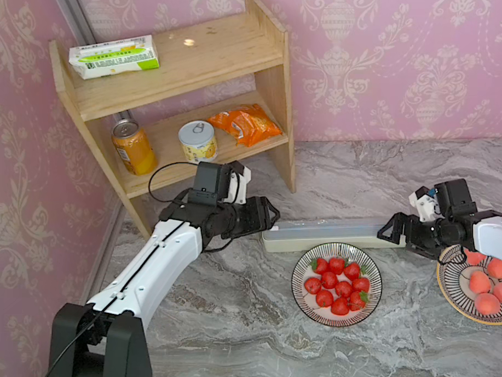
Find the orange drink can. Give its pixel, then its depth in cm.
(133, 145), 79.8 cm
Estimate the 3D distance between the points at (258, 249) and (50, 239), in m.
0.45
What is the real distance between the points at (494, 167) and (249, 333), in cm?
81.2
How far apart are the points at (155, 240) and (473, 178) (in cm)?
89.5
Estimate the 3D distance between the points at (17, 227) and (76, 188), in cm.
20.2
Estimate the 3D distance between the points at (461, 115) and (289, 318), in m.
0.75
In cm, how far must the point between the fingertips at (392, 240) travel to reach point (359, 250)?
8.0
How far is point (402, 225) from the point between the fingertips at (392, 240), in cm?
9.7
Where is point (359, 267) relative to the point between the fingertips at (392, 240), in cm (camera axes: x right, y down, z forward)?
-7.6, 6.0, -0.7
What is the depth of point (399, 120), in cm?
119.8
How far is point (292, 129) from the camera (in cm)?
93.3
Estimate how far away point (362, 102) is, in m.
1.14
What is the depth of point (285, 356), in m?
0.85
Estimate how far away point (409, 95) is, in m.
1.13
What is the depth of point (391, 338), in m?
0.87
